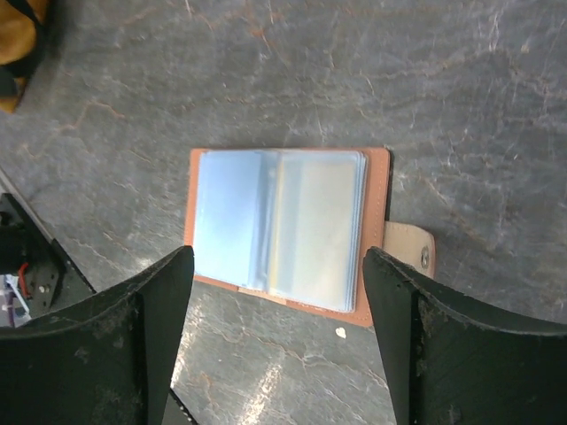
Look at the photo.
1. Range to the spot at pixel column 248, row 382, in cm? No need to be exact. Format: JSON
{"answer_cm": 26}
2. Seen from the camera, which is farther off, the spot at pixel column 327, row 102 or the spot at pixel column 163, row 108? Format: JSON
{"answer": "spot at pixel column 163, row 108"}
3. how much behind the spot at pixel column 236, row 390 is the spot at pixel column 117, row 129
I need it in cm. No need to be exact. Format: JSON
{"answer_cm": 9}
